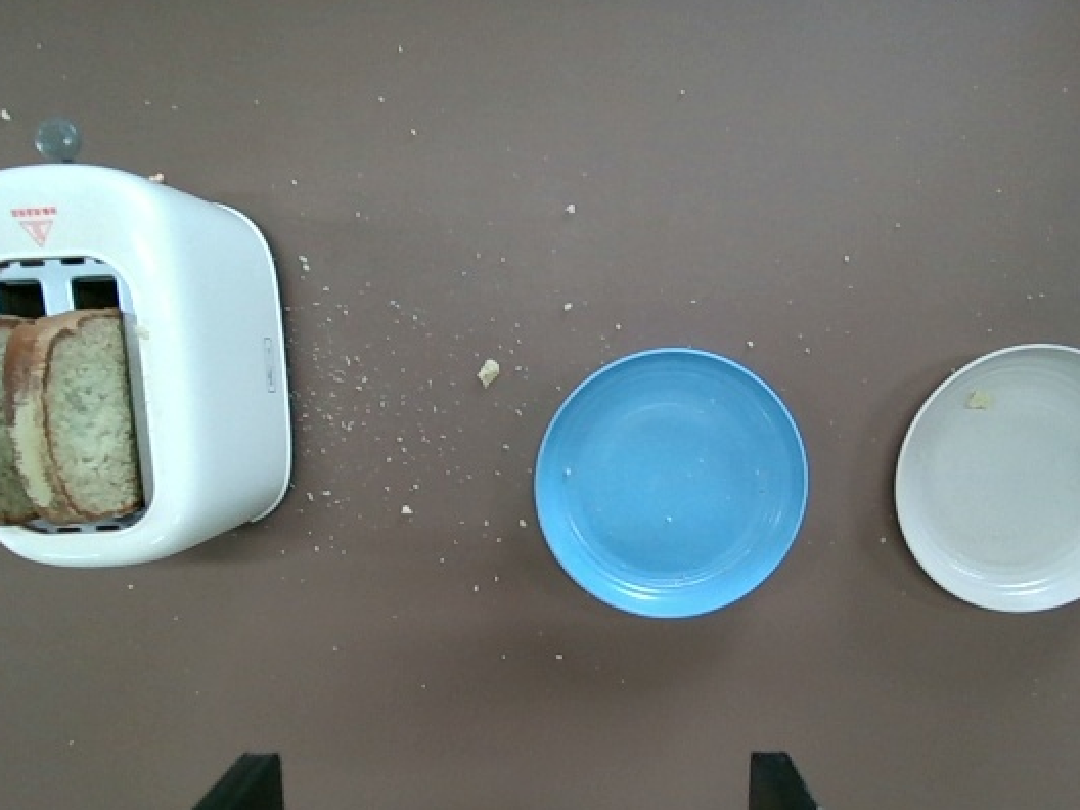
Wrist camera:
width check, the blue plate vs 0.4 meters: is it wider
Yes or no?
no
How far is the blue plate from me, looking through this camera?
0.587 meters
